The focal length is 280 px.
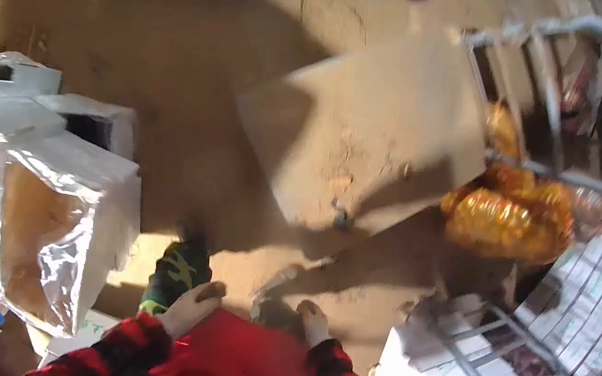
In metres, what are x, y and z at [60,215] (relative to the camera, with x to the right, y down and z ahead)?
(-0.642, 0.068, 0.557)

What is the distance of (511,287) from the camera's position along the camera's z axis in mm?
1520

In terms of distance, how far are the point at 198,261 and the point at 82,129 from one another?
0.51 meters

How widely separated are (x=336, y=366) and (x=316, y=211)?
1.565ft

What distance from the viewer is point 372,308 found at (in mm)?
1263

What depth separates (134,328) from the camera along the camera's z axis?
0.34 m

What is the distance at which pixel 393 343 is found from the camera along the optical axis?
1056 millimetres

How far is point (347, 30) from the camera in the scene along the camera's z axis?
3.046ft

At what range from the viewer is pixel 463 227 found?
102.7 cm

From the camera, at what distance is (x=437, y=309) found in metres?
1.14

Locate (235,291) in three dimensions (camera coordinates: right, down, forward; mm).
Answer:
(-263, 422, 1080)

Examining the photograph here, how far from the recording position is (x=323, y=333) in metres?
0.58

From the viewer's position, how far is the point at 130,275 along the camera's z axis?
1.07 m

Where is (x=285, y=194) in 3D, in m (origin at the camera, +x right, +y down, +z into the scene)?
(-0.045, 0.021, 0.840)

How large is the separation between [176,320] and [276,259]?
749 millimetres

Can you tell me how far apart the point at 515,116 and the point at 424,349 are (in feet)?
2.98

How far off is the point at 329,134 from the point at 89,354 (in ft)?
2.55
